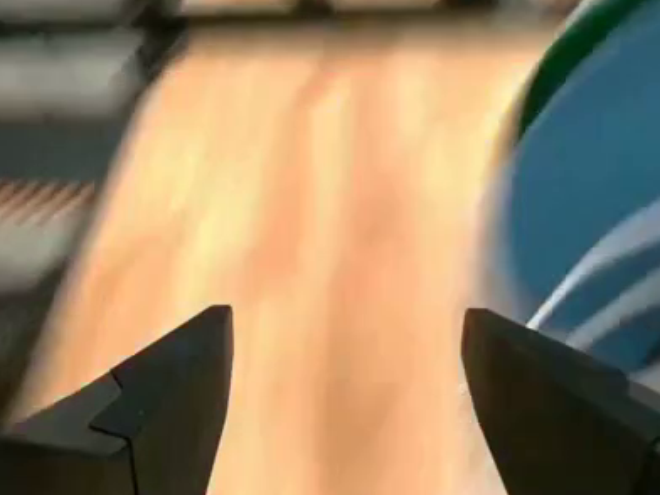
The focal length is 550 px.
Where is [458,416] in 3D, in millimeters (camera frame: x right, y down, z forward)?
(81, 106, 352)

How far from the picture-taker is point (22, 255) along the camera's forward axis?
43.4cm

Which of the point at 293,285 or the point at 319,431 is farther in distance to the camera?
the point at 293,285

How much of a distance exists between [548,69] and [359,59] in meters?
0.366

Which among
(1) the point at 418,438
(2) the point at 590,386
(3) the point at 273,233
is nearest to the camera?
(2) the point at 590,386

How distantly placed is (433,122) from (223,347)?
1.546 feet

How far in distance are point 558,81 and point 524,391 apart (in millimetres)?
207

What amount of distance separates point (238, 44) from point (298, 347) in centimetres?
40.4

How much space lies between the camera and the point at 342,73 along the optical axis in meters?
0.584

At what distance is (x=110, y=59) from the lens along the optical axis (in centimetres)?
62.1

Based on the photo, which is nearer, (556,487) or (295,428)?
(556,487)

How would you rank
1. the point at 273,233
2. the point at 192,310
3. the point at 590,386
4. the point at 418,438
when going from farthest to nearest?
1. the point at 273,233
2. the point at 192,310
3. the point at 418,438
4. the point at 590,386

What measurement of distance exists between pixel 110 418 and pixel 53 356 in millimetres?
362

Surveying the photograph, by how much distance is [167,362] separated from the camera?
7.5 centimetres

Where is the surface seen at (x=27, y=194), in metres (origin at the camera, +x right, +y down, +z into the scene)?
(-0.275, -0.048, 0.478)

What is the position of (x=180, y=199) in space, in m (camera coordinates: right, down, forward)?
(-0.132, -0.043, 0.475)

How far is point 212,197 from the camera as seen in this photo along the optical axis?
477 millimetres

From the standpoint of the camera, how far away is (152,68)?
605mm

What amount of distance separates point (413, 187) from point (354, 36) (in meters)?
0.237

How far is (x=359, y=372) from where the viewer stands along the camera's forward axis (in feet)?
1.219

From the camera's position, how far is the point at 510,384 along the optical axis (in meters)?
0.088

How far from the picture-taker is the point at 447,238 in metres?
0.446

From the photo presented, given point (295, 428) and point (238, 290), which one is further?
point (238, 290)
